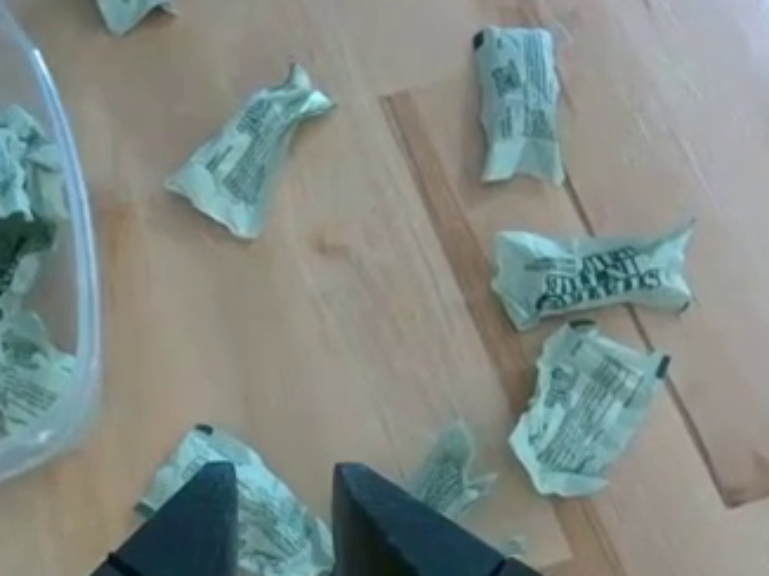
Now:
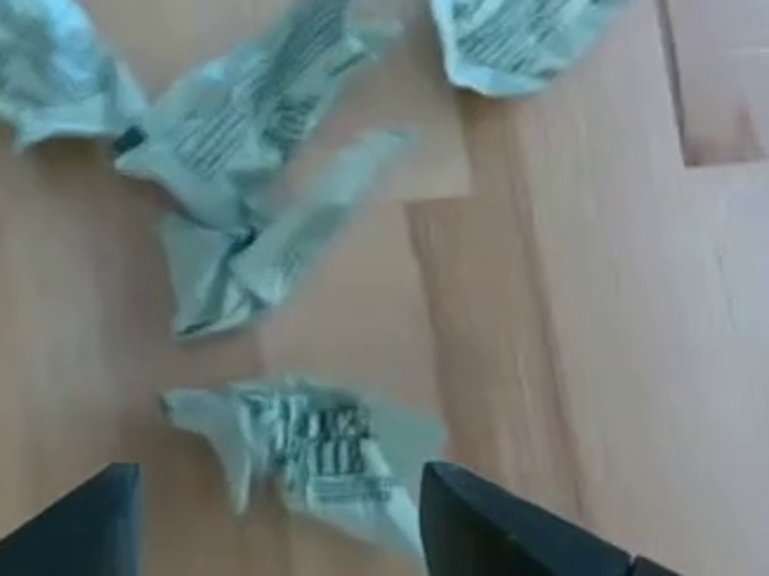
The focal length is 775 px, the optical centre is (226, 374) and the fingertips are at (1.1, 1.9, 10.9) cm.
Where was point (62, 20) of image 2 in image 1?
[274, 495]
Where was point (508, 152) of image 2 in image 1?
[592, 523]
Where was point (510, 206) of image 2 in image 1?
[603, 557]
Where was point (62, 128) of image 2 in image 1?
out of view
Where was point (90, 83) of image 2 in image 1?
[302, 538]
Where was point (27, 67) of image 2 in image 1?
[260, 534]
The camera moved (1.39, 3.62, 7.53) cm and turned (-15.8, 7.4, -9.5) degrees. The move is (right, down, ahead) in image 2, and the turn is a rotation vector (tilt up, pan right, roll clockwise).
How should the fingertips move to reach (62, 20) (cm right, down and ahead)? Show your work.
Match in image 1: (274, 495)
Lens distortion: small
With the camera's turn undone = (274, 495) rotated by (15.8, -7.4, 9.5) degrees = (171, 278)
Disparity in y = 278 − 20 = 258 px
Pixels from centre = 278 − 374 = -96 px
Depth = (focal length × move down − pixels from centre × move ahead) / disparity = (775 × 3.62 − (-96) × 7.53) / 258 = (2805.5 − (-722.88)) / 258 = 3528.38 / 258 = 13.7 cm
Right of the camera = (x − centre x) × depth / focal length = (62 − 226) × 13.7 / 775 = -2.9 cm
Down from the camera = (y − centre y) × depth / focal length = (20 − 374) × 13.7 / 775 = -6.3 cm
Offset = (right, down, depth) − fingertips = (-2.9, -6.3, 13.7) − (1.1, 1.9, 10.9) = (-4.0, -8.2, 2.8) cm
Between the fingers? no
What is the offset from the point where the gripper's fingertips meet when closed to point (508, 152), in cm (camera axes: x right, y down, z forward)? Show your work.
Match in image 1: (592, 523)
Lens distortion: small
With the camera's turn undone = (592, 523) rotated by (15.8, -7.4, 9.5) degrees = (459, 352)
Disparity in y = 352 − 152 = 200 px
Pixels from centre = 352 − 374 = -22 px
Depth = (focal length × move down − pixels from centre × move ahead) / disparity = (775 × 3.62 − (-22) × 7.53) / 200 = (2805.5 − (-165.66)) / 200 = 2971.16 / 200 = 14.9 cm
Right of the camera = (x − centre x) × depth / focal length = (508 − 226) × 14.9 / 775 = 5.4 cm
Down from the camera = (y − centre y) × depth / focal length = (152 − 374) × 14.9 / 775 = -4.3 cm
Offset = (right, down, depth) − fingertips = (5.4, -4.3, 14.9) − (1.1, 1.9, 10.9) = (4.3, -6.2, 4.0) cm
Between the fingers? no
